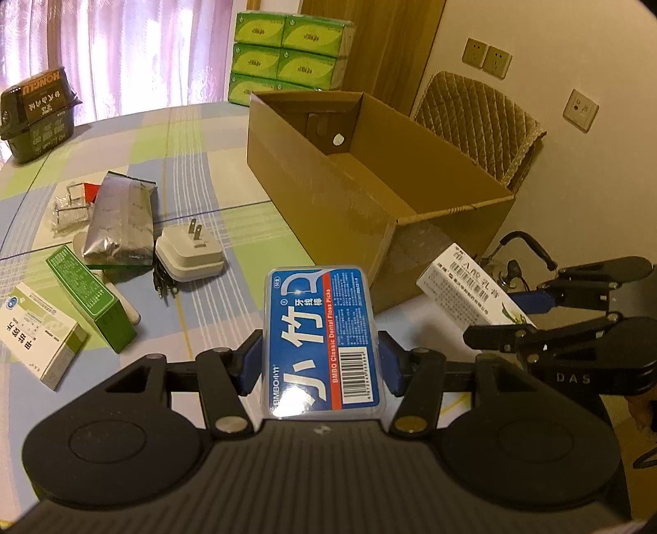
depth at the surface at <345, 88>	818 millimeters
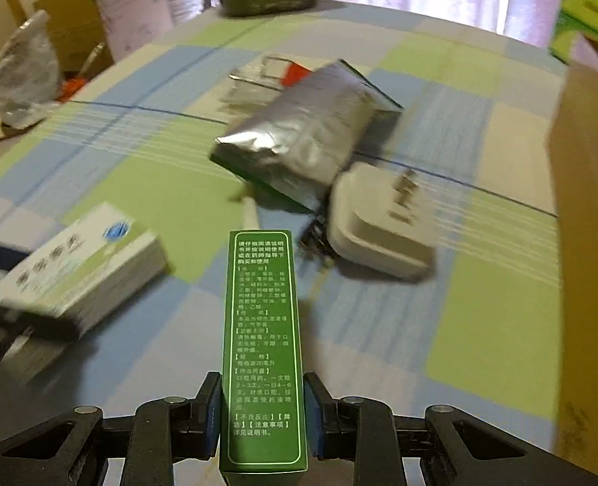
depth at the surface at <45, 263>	218 millimeters
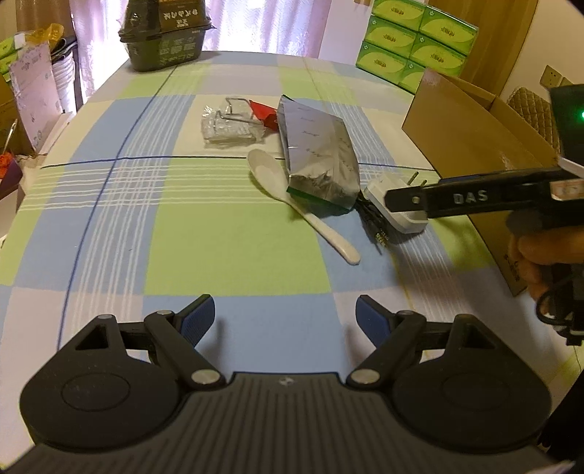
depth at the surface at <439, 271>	242 millimeters
